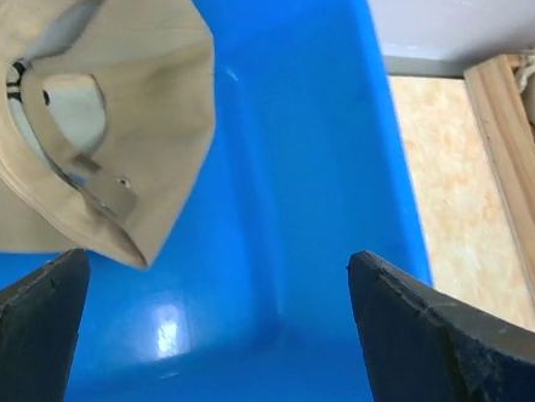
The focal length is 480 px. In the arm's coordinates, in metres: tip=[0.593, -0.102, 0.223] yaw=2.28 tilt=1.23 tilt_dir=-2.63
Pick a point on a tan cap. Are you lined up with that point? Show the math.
Tan cap: at (4, 92)
Where the gripper would land, going straight down: (80, 310)
Error right in the image ≈ -0.067 m
Error up in the image ≈ 0.118 m
Image right, in the arm's axes = (cos(yaw), sin(yaw)) = (cos(2.28), sin(2.28)) = (-0.651, 0.759)
Image up, in the arm's axes = (-sin(yaw), cos(yaw)) = (-0.759, -0.651)
Move = error right · image right + error up · image up = -0.067 · (-0.651, 0.759) + 0.118 · (-0.759, -0.651) = (-0.046, -0.128) m
Goal = tip + move = (0.593, -0.102) + (-0.046, -0.128) = (0.547, -0.230) m
Distance to move = √((-0.046)² + (-0.128)²) = 0.136 m
Lined up (within 0.02 m)? 0.136 ≥ 0.02, so no
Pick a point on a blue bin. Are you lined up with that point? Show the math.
Blue bin: at (307, 214)
Where the gripper would land, going straight down: (80, 310)
Error right in the image ≈ 0.152 m
Error up in the image ≈ 0.074 m
Image right, in the arm's axes = (cos(yaw), sin(yaw)) = (cos(2.28), sin(2.28)) = (-0.651, 0.759)
Image up, in the arm's axes = (-sin(yaw), cos(yaw)) = (-0.759, -0.651)
Move = error right · image right + error up · image up = 0.152 · (-0.651, 0.759) + 0.074 · (-0.759, -0.651) = (-0.155, 0.067) m
Goal = tip + move = (0.593, -0.102) + (-0.155, 0.067) = (0.438, -0.035) m
Distance to move = √((-0.155)² + 0.067²) = 0.169 m
Lined up (within 0.02 m)? 0.169 ≥ 0.02, so no
